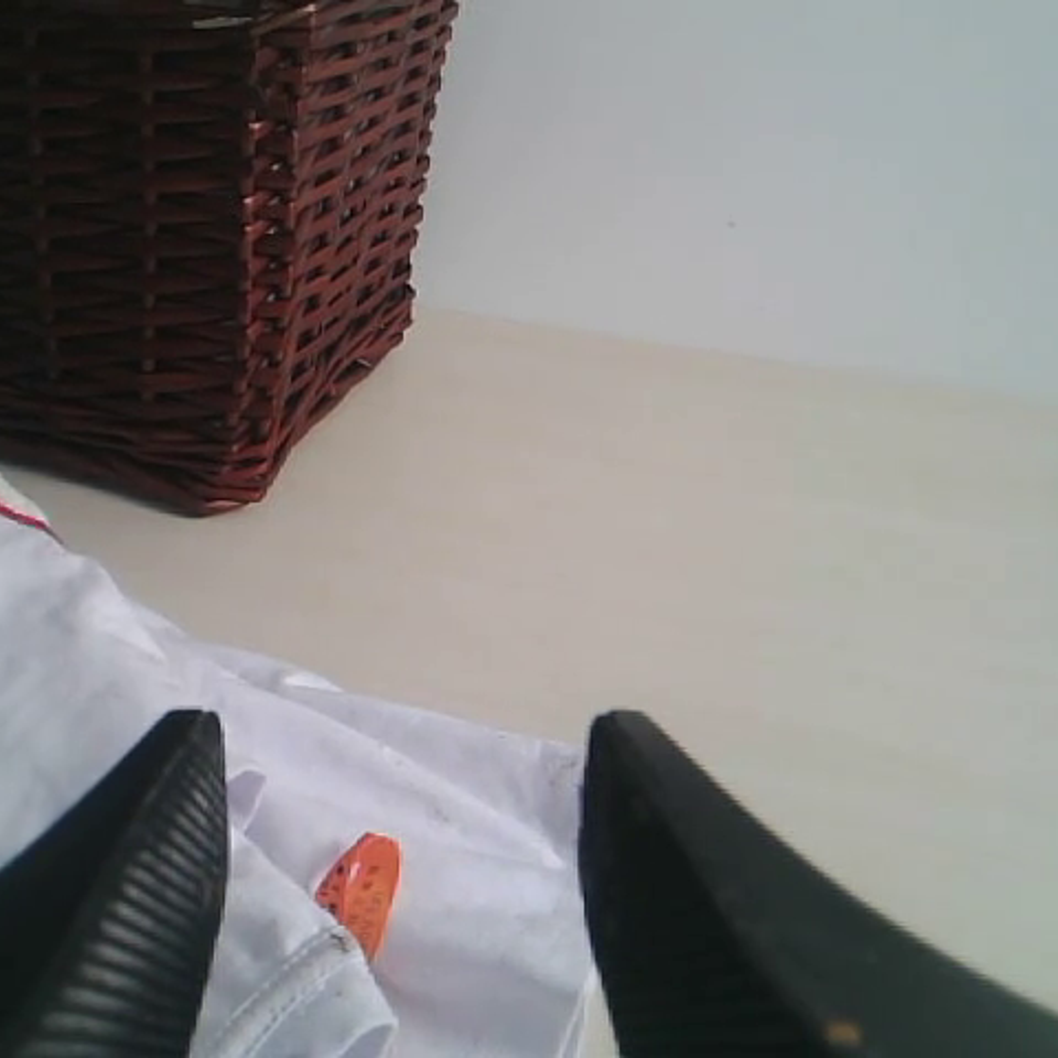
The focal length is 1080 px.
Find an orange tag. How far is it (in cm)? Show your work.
Position in the image: (355, 887)
Endpoints: (341, 922), (399, 869)
Span in the image = √((399 - 341)² + (922 - 869)²) = 79 px
True span ≈ 2.1 cm
Depth = focal length · true span / span in the image = 1080 · 2.1 / 79 = 28.7 cm
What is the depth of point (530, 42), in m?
0.582
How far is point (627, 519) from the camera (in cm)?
49.6
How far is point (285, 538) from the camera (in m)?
0.455
